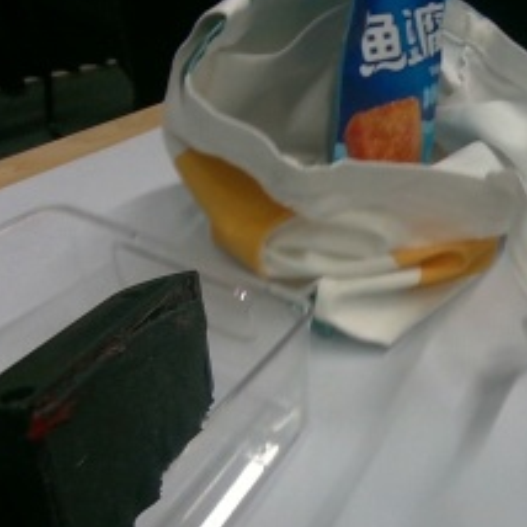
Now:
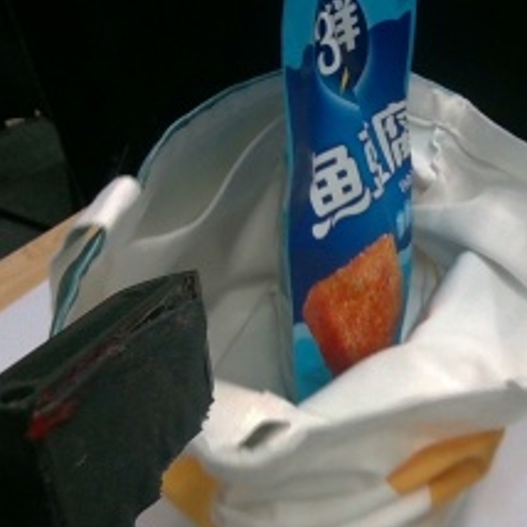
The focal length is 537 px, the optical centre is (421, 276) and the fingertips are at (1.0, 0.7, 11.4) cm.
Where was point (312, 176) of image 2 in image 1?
[365, 29]
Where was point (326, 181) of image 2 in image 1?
[374, 36]
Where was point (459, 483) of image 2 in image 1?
[444, 273]
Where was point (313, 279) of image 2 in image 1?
[357, 107]
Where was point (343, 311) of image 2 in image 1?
[373, 147]
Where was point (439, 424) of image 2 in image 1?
[433, 222]
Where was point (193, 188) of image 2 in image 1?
[277, 33]
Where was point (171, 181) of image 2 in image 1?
[263, 20]
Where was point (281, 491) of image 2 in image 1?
[313, 242]
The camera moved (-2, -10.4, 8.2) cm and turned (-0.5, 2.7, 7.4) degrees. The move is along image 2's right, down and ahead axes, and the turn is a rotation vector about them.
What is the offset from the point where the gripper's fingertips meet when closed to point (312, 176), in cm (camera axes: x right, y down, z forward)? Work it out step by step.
Match in image 1: (365, 29)
Lens distortion: small
Without the rotation = (365, 29) rotated by (0.5, -2.7, -7.4) degrees = (307, 32)
Parallax in y = 32 - 176 = -144 px
Pixels from centre = 32 - 276 = -244 px
Depth = (focal length * move down - pixels from centre * move ahead) / parallax = (537 * (-10.4) - (-244) * 8.2) / (-144) = (-5584.8 - (-2000.8)) / (-144) = -3584 / (-144) = 24.9 cm
Right of the camera = (x - centre x) * depth / focal length = (312 - 421) * 24.9 / 537 = -5.1 cm
Down from the camera = (y - centre y) * depth / focal length = (176 - 276) * 24.9 / 537 = -4.6 cm
From the fingertips = (right, down, depth) - fingertips = (-5.1, -4.6, 24.9) - (1.0, 0.7, 11.4) = (-6.1, -5.3, 13.5) cm
Would closing now pinch that exact spot? no
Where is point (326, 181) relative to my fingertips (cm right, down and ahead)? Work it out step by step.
Match in image 1: (374, 36)
Lens distortion: small
Without the rotation = (374, 36) rotated by (0.5, -2.7, -7.4) degrees = (317, 39)
Parallax in y = 39 - 181 = -142 px
Pixels from centre = 39 - 276 = -237 px
Depth = (focal length * move down - pixels from centre * move ahead) / parallax = (537 * (-10.4) - (-237) * 8.2) / (-142) = (-5584.8 - (-1943.4)) / (-142) = -3641.4 / (-142) = 25.6 cm
Right of the camera = (x - centre x) * depth / focal length = (326 - 421) * 25.6 / 537 = -4.5 cm
Down from the camera = (y - centre y) * depth / focal length = (181 - 276) * 25.6 / 537 = -4.5 cm
From the fingertips = (right, down, depth) - fingertips = (-4.5, -4.5, 25.6) - (1.0, 0.7, 11.4) = (-5.5, -5.2, 14.2) cm
Would closing now pinch that exact spot? no
